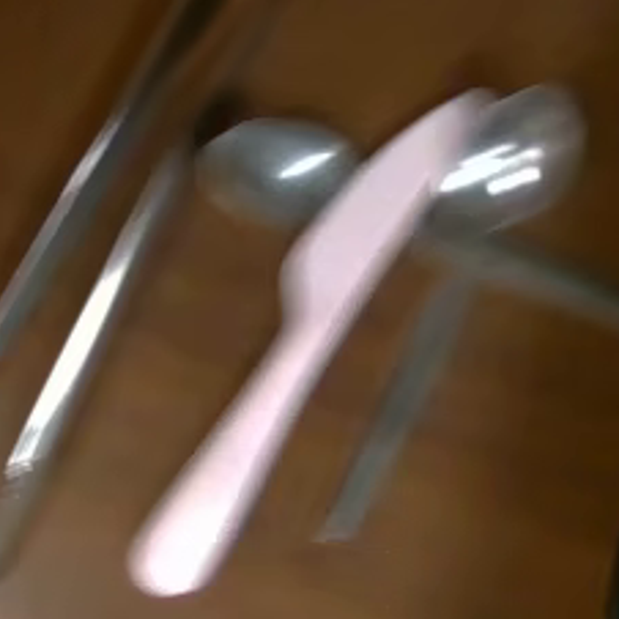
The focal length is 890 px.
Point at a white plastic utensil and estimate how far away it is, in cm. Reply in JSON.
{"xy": [349, 245], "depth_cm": 26.4}
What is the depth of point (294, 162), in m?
0.271
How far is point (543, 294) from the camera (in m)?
0.252
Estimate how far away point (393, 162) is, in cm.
26.2
